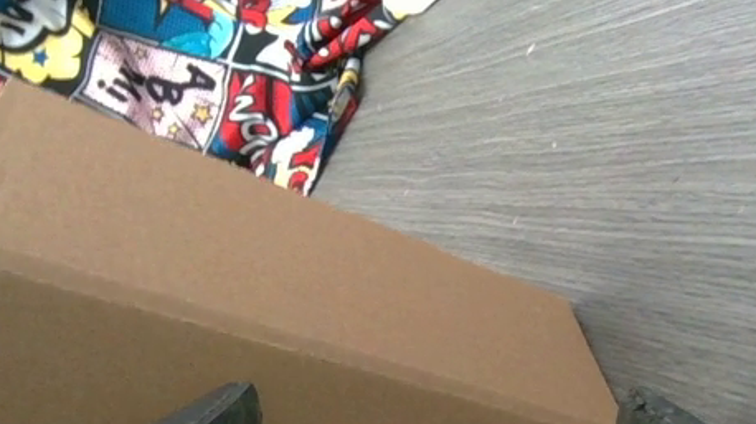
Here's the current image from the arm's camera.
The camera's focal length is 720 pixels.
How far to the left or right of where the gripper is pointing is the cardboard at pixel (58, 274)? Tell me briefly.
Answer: About 67 millimeters left, I think.
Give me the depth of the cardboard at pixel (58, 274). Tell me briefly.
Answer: Depth: 129 millimeters.
